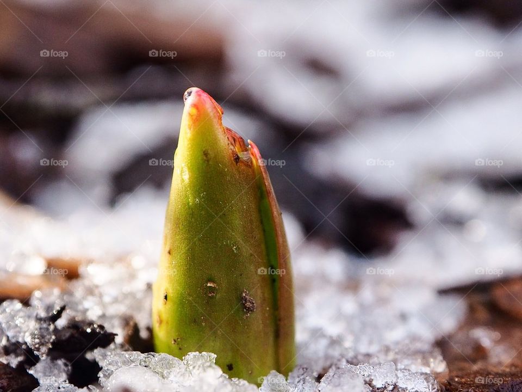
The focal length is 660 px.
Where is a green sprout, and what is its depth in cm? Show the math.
Position in the image: (224, 253)
Edge pixels: (204, 92), (239, 377)
Size in the image = sqrt((239 - 204)^2 + (377 - 92)^2) = 287 px
Real size ≈ 3.1 cm
Distance from the camera = focal length * real size / size in the image = 660 * 3.1 / 287 = 7.1 cm
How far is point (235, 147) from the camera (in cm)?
7.0
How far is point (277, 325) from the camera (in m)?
0.076
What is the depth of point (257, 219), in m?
0.072
